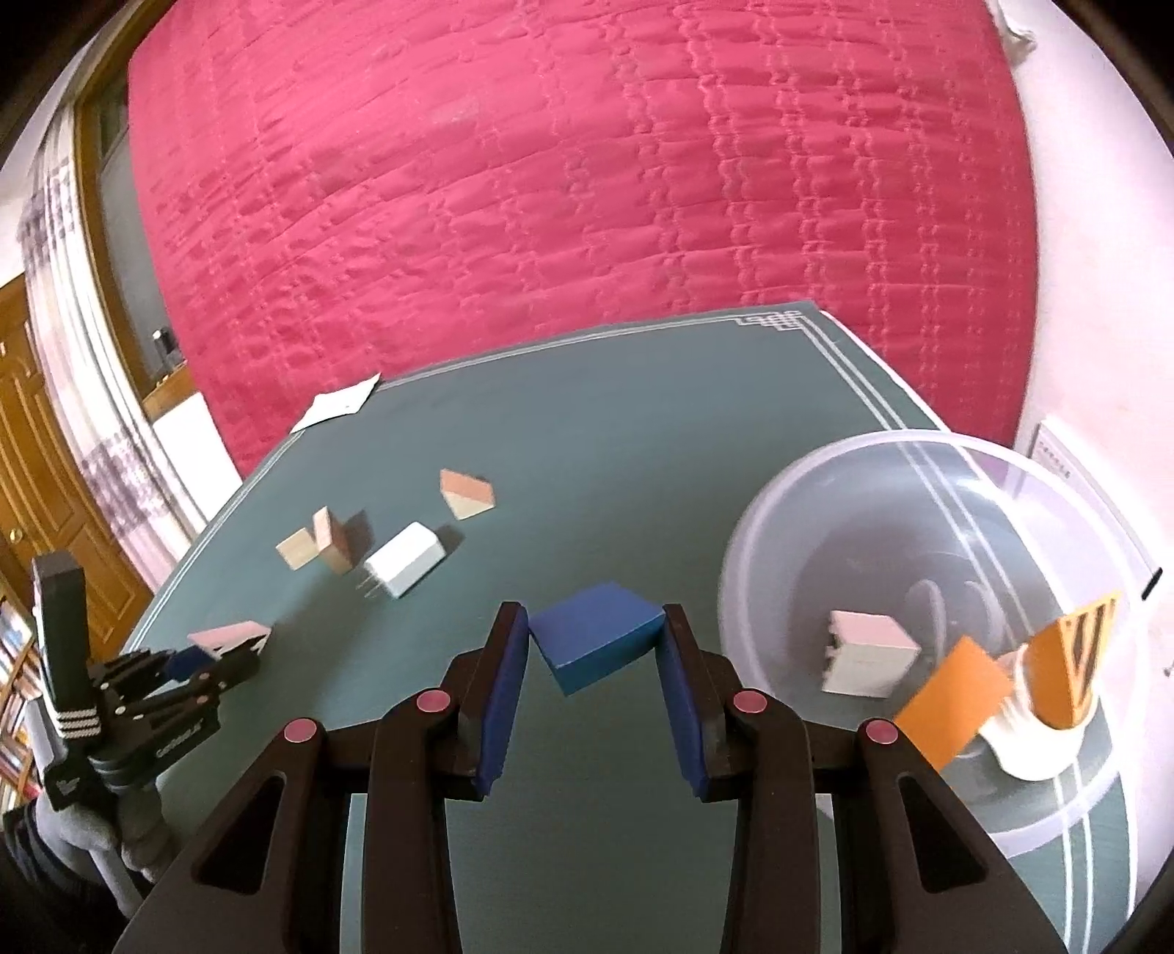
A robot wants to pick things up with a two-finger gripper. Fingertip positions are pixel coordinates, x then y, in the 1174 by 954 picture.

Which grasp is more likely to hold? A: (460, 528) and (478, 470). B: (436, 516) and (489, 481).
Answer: A

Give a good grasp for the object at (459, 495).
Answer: [[464, 528], [471, 471]]

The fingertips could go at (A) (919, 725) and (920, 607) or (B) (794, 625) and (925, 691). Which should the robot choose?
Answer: B

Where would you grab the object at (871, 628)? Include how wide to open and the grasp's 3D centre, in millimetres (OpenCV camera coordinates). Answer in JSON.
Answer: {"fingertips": [[790, 658], [925, 656]], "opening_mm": 62, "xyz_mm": [111, 65, 152]}

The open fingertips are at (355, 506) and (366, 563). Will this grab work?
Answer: No

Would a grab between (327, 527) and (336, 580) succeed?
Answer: Yes

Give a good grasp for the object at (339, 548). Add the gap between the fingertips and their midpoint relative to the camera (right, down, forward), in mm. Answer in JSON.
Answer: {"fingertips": [[318, 558], [356, 535]], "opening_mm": 37, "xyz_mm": [-192, 38, 308]}

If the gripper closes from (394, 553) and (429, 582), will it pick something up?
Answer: Yes

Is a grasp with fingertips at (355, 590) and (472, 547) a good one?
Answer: Yes

